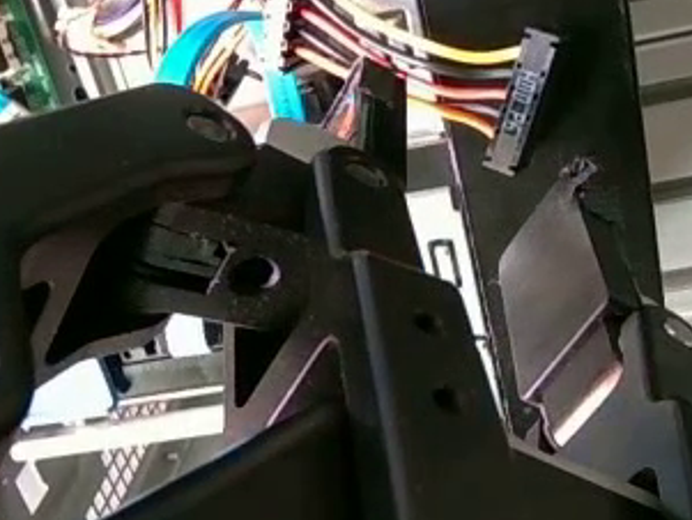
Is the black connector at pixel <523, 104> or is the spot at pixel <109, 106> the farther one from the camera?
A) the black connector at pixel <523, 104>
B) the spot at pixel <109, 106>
A
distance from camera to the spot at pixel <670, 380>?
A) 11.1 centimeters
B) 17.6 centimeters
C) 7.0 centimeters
A
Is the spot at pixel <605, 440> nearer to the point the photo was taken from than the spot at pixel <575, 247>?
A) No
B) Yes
B
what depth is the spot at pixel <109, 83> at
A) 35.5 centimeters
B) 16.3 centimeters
A
